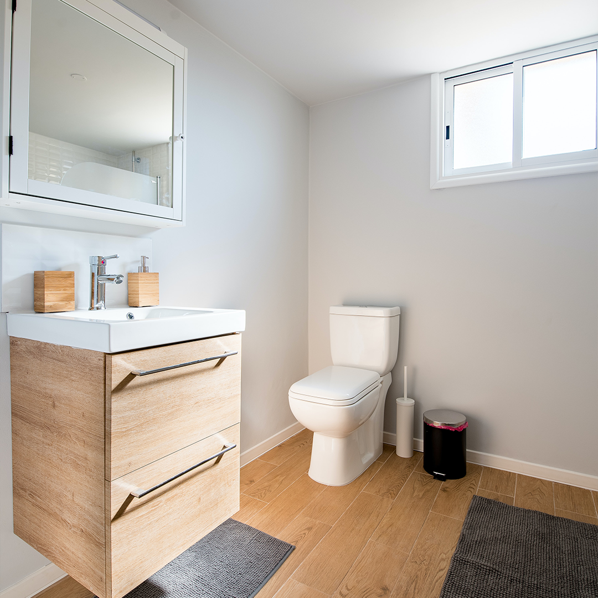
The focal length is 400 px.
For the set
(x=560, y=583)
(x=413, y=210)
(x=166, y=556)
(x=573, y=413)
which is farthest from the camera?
(x=413, y=210)

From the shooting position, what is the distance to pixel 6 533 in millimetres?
1276

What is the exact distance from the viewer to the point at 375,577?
139 centimetres

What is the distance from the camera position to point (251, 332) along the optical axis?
7.49 feet

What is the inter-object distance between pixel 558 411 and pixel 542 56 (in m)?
1.83

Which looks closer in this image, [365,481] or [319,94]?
[365,481]

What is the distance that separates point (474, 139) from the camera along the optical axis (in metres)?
2.31

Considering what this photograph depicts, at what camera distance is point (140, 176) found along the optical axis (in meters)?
1.48

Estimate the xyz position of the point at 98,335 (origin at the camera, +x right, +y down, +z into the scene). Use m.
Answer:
(-0.48, 0.09, 0.97)

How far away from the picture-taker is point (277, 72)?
7.66 ft

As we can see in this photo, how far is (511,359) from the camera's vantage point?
2156mm

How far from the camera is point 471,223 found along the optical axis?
2.25 meters

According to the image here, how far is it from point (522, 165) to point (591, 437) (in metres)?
1.43

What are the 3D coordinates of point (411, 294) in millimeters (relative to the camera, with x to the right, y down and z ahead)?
(683, -25, 2436)

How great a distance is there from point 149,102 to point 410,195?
1.55 m

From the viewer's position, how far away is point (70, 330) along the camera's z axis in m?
1.04

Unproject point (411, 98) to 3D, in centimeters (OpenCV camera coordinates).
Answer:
(67, -121, 241)

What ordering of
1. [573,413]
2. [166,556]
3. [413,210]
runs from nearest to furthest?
[166,556]
[573,413]
[413,210]

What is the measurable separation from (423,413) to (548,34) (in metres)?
2.01

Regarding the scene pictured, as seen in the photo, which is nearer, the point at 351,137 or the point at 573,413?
the point at 573,413

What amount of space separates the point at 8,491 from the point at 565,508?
2.23 metres

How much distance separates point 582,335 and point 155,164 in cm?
213

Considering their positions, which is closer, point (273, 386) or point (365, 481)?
point (365, 481)
